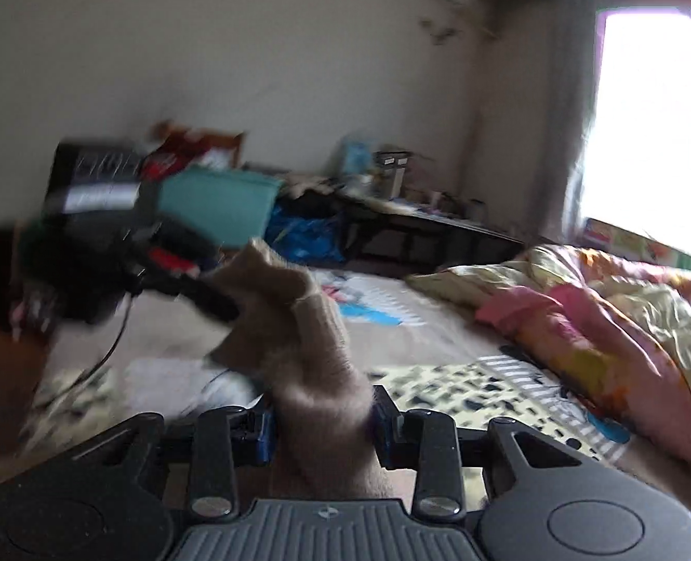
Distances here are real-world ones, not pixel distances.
The distance separating the spot at 71,196 and the spot at 574,350 is roughly 82.9 centimetres.
The camera is separated from the spot at 47,94 by 124.1 centimetres.
From the viewpoint of this photo, the spot at 598,336 is 67.7 centimetres away.
The range from the camera to the spot at 500,268 is 109.5 centimetres.
